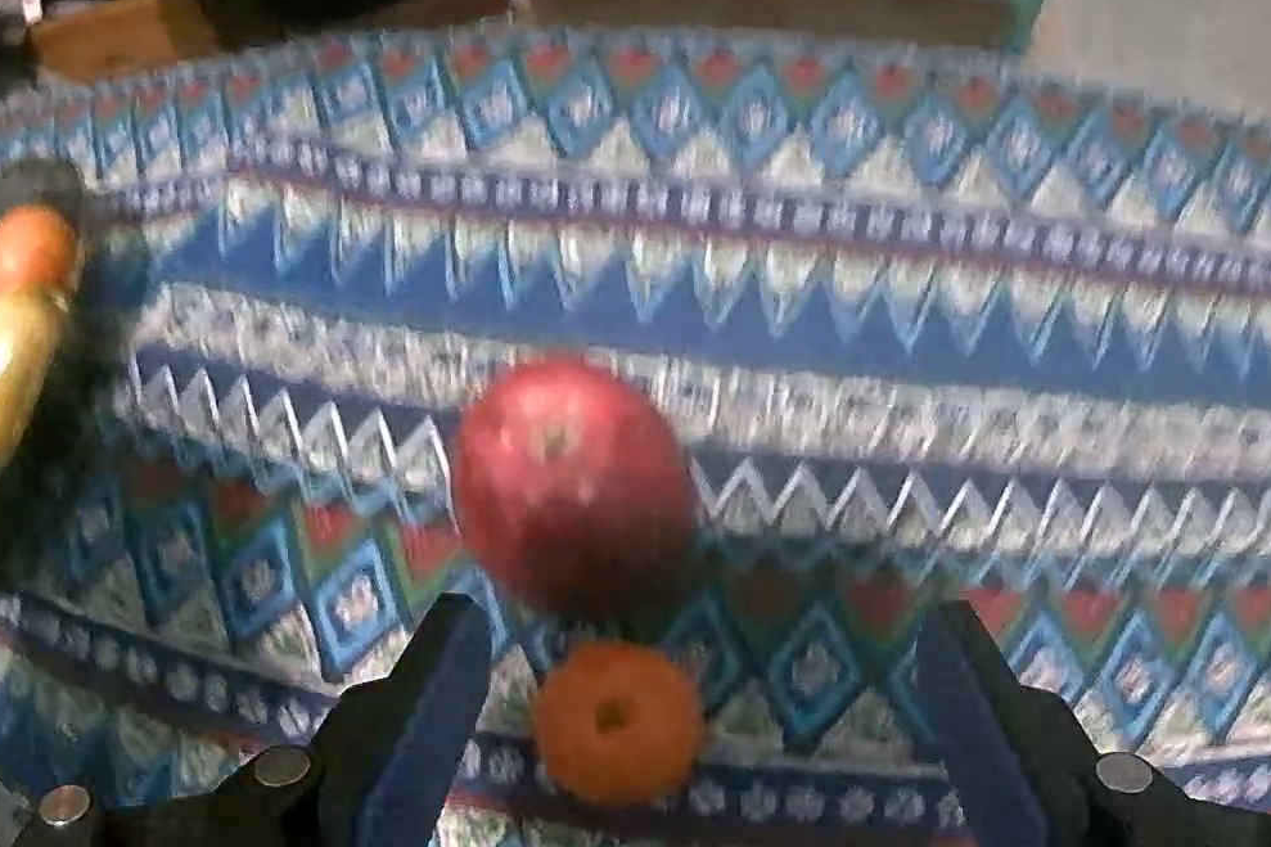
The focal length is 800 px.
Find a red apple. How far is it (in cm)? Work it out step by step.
Location: (572, 478)
Endpoints: (545, 359), (597, 618)
Apparent size = √((597 − 545)² + (618 − 359)²) = 264 px
Actual size ≈ 7.1 cm
Depth = focal length × actual size / apparent size = 800 × 7.1 / 264 = 21.5 cm
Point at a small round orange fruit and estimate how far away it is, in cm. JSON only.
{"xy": [614, 716], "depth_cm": 18.4}
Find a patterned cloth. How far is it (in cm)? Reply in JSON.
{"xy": [1135, 374], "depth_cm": 26.8}
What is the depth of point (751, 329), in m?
0.279
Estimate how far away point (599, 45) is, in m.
0.312
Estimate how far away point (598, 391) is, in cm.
20.8
